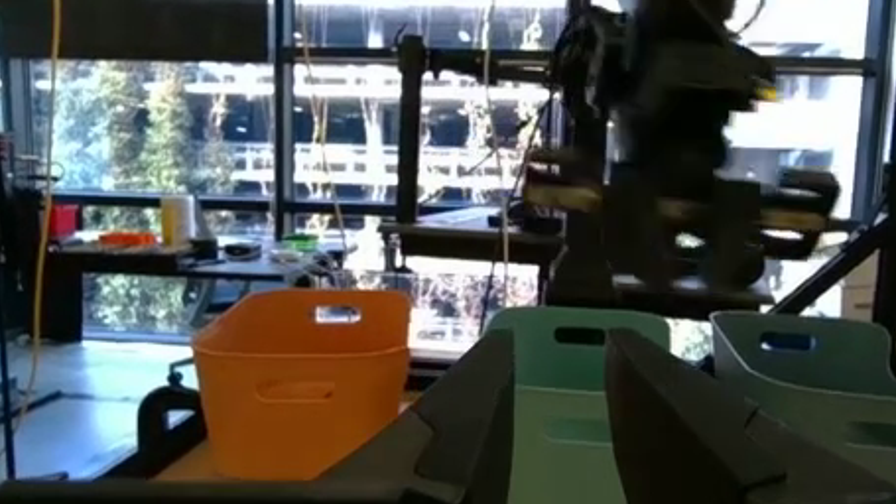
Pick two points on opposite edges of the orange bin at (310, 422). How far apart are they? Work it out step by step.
Real size: about 17.2 cm
Edges: (199, 384), (404, 384)
Size in the image = 404 - 199 = 205 px
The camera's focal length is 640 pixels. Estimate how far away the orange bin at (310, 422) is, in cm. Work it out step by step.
Depth = focal length * real size / size in the image = 640 * 17.2 / 205 = 53.7 cm
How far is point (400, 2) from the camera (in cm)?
309.2
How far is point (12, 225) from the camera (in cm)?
213.8
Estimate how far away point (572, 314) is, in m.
0.708
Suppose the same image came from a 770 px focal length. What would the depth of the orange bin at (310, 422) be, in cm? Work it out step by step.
Depth = focal length * real size / size in the image = 770 * 17.2 / 205 = 64.6 cm
